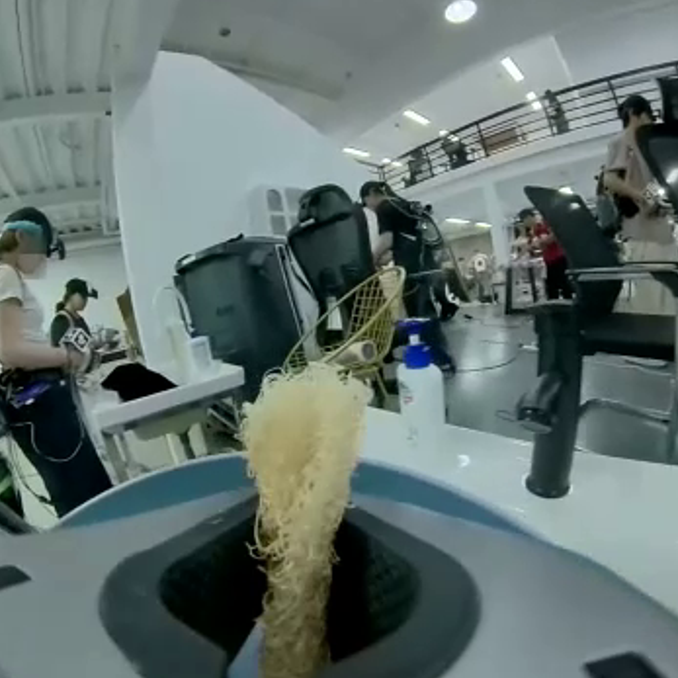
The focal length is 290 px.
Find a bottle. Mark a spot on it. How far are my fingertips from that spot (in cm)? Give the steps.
Where the fingertips would meet: pixel (284, 483), depth ≈ 10.7 cm
Bottle: pixel (419, 378), depth ≈ 30.5 cm
Forward = object depth - fingertip depth = 30.5 - 10.7 = 19.8 cm
Right of the fingertips ≈ 13.3 cm
Down from the fingertips ≈ -1.7 cm
Straight-line distance = √(forward² + right² + down²) = √(19.8² + 13.3² + (-1.7)²) = 23.9 cm
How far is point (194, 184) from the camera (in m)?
2.378
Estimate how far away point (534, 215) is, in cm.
385.5
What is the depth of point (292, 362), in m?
1.157
